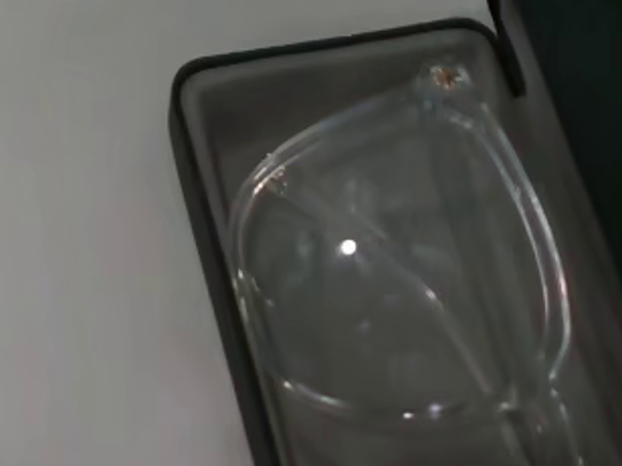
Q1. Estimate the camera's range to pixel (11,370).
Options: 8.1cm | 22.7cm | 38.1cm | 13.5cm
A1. 22.7cm

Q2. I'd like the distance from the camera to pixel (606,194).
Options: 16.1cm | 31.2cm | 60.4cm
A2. 16.1cm

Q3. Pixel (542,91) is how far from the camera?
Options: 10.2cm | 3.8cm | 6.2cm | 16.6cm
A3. 16.6cm

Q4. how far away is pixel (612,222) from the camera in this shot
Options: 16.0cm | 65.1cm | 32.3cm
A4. 16.0cm

